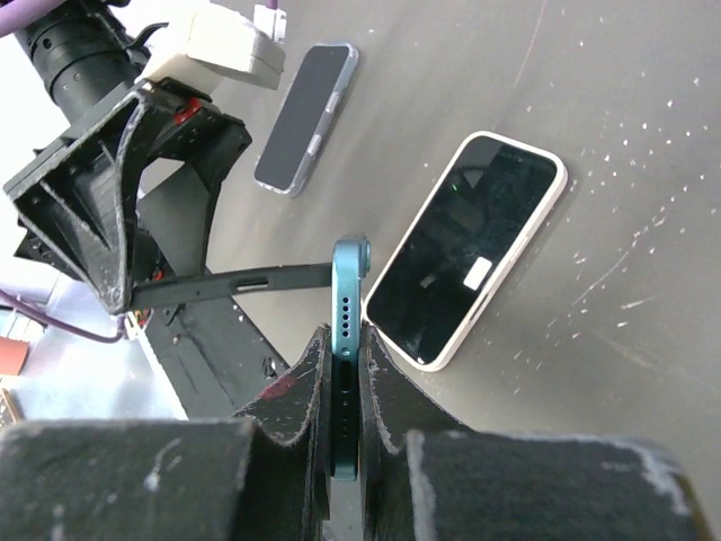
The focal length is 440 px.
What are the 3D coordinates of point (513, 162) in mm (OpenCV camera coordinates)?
(93, -68, 268)

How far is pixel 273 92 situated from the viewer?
1.584 ft

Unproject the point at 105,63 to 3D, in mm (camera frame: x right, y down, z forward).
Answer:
(-148, -122, 254)

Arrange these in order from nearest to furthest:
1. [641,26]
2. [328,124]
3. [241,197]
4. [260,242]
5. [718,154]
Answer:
[718,154]
[641,26]
[328,124]
[260,242]
[241,197]

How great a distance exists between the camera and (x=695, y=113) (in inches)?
8.79

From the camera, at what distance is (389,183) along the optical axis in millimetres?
343

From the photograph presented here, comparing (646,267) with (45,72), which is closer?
(646,267)

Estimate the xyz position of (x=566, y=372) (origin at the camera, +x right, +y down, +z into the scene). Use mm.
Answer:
(108, 52, 231)

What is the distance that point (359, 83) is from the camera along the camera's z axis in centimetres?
39.5

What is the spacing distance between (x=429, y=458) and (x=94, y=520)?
0.076 feet

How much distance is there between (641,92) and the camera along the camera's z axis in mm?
242

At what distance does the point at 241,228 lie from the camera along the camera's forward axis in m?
0.457

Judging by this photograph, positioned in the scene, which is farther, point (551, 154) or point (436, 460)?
point (551, 154)

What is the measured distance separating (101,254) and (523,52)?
294mm

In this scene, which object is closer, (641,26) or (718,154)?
(718,154)

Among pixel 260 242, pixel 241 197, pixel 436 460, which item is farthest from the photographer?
pixel 241 197

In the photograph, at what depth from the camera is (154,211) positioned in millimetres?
320

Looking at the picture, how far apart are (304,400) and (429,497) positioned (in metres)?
0.057

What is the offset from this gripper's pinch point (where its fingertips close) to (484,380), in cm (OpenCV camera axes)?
(7.7, 4.2, 10.9)

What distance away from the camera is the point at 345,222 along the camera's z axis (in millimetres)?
363

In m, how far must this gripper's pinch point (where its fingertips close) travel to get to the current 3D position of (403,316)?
0.146

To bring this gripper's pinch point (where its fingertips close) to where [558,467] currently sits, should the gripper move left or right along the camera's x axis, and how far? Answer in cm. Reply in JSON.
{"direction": "right", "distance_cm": 1.8}

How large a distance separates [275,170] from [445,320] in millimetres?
243

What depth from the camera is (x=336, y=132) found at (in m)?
0.399

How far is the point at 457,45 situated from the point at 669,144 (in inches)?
6.87

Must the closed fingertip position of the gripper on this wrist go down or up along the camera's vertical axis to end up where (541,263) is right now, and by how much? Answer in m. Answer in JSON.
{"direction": "up", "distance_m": 0.027}

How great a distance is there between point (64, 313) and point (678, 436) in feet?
2.675
